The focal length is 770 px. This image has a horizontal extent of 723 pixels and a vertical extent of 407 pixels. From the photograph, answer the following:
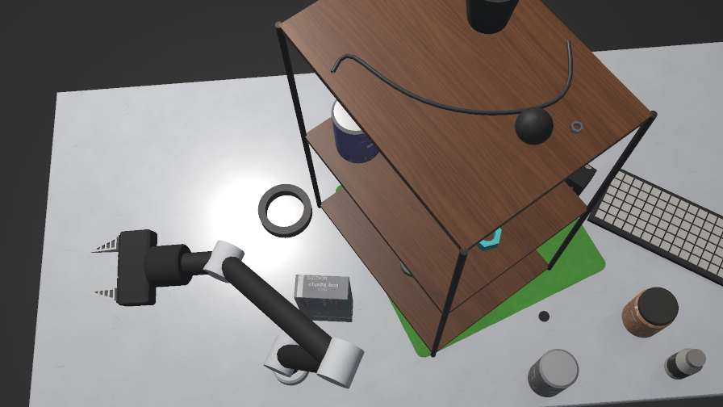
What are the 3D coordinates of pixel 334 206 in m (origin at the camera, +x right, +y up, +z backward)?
(-0.054, -0.006, -1.518)

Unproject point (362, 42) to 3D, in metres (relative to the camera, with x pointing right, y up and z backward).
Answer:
(0.001, 0.198, -0.942)

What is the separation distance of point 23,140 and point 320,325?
1425 millimetres

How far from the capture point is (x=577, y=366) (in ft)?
4.21

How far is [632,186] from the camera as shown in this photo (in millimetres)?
1514

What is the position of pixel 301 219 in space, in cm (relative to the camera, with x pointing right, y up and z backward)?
(-11.8, -3.1, -150.0)

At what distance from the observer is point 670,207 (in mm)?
1491

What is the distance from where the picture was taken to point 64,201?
1.56 m

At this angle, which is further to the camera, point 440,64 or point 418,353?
point 418,353

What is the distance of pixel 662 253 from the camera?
57.57 inches

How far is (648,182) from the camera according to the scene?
1.51 meters

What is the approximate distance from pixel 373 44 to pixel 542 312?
717mm

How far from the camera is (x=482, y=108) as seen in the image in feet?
2.96

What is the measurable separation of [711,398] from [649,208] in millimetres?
835

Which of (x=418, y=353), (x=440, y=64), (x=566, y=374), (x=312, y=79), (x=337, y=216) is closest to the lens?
(x=440, y=64)

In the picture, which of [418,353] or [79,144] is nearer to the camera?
[418,353]

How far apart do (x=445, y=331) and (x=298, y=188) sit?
401 millimetres

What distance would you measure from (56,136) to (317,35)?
88.9 centimetres

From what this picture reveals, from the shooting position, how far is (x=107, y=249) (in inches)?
53.30

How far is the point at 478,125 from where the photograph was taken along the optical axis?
2.938 feet

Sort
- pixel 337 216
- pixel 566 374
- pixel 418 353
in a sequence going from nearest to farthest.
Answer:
pixel 566 374 < pixel 418 353 < pixel 337 216

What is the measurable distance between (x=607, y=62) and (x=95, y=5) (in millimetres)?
1736
